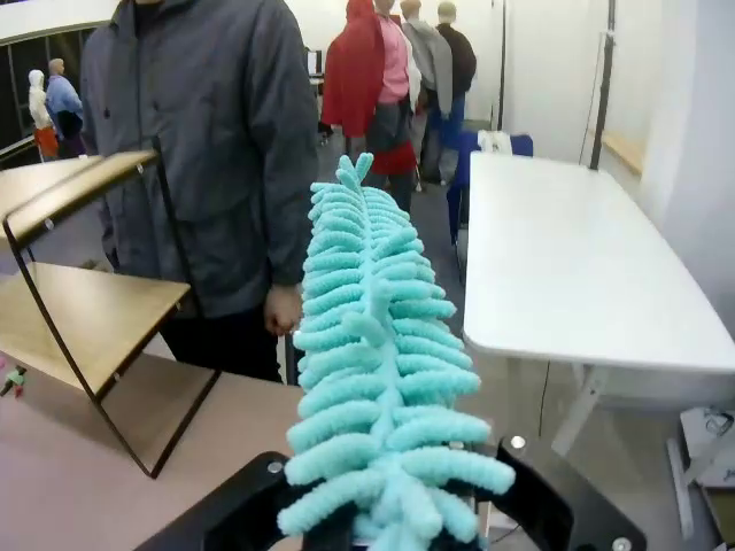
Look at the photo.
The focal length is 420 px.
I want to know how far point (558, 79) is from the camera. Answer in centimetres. 293.7 cm
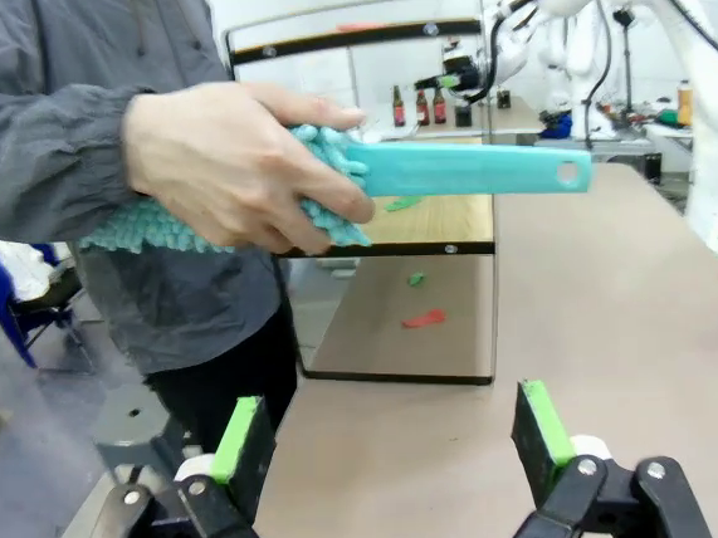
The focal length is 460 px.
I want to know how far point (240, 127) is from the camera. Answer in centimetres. 22.1 cm
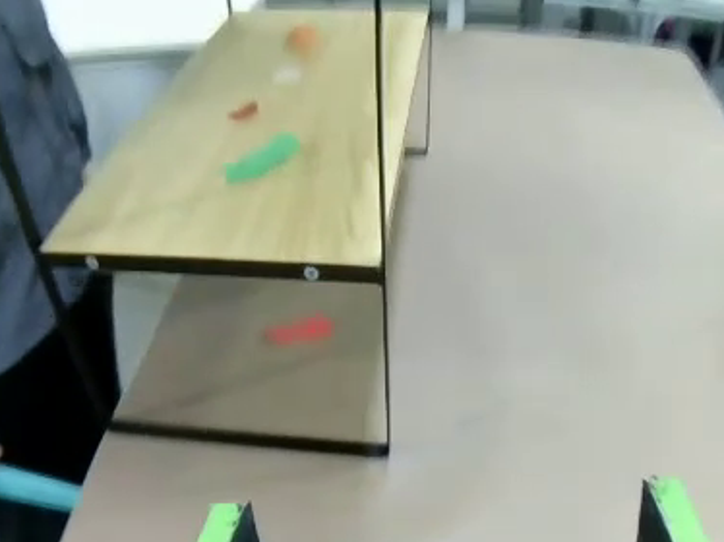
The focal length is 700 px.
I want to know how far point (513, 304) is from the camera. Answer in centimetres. 56.8 cm
